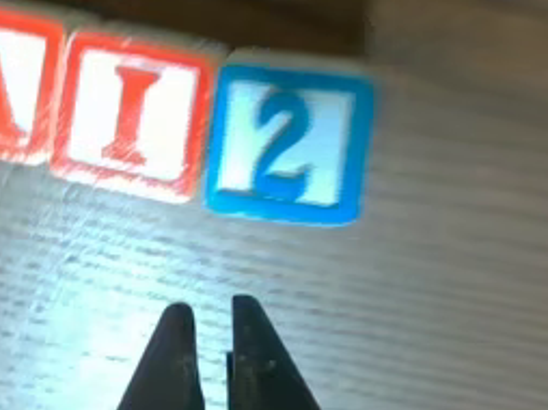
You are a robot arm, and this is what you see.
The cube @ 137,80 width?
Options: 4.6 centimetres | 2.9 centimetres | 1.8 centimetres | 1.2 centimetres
2.9 centimetres

